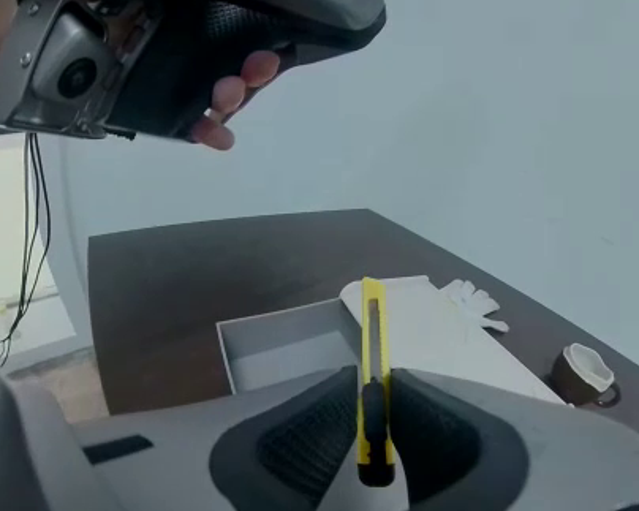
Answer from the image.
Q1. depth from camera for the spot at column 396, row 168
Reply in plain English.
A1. About 0.855 m from the camera.

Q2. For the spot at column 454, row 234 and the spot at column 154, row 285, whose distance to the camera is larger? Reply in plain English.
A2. Farther: the spot at column 454, row 234

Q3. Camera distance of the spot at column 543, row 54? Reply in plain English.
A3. Somewhere near 0.398 m.

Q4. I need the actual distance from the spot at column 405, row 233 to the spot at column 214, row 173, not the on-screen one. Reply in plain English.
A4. 0.650 m or so.

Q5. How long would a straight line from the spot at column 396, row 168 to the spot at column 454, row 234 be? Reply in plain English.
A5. Straight line: 0.341 m.

